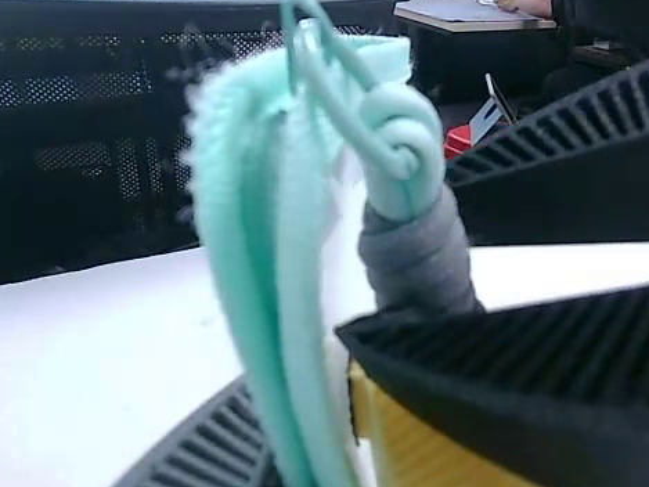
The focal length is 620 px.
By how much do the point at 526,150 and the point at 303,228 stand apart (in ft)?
0.158

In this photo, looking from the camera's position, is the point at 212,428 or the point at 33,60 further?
the point at 33,60

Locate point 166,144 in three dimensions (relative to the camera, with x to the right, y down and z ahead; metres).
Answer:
(-0.140, -0.088, 0.570)

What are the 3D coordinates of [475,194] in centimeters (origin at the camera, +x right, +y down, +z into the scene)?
(2.9, -0.9, 11.8)

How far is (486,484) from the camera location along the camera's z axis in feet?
0.271

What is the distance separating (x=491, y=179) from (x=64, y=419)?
12.21 inches

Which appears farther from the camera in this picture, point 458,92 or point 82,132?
point 458,92

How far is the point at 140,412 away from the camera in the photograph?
1.159 feet

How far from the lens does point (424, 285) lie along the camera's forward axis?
0.109 meters

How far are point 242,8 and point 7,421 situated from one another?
0.327 m

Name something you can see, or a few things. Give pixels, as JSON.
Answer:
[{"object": "pouch", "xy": [248, 222]}, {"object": "black mesh panel", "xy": [62, 123]}]

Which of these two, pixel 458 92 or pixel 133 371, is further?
pixel 458 92

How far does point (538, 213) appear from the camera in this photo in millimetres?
112

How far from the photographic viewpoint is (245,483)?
0.089 meters

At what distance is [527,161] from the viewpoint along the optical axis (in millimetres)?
113

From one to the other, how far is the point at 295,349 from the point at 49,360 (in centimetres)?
34.6

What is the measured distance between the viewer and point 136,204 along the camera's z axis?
599mm

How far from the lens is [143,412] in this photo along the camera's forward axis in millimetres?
353
